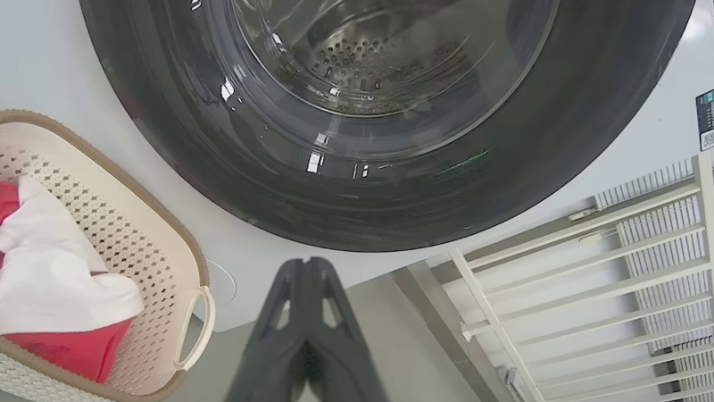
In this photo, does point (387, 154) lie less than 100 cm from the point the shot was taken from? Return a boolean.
true
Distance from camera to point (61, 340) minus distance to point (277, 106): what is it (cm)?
-12.9
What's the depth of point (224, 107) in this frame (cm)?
47.1
